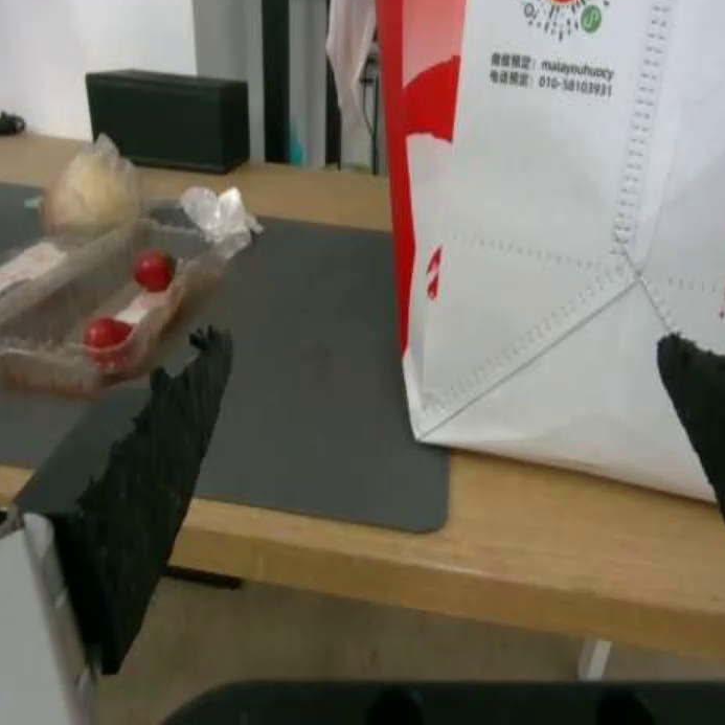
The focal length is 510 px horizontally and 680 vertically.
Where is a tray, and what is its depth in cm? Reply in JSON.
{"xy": [1, 334], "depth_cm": 31.7}
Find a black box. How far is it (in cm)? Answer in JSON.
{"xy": [165, 119], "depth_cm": 75.1}
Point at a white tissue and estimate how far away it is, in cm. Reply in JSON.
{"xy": [221, 216], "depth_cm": 52.1}
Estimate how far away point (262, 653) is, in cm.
117.2
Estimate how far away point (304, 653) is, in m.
1.183
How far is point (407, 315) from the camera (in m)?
0.319
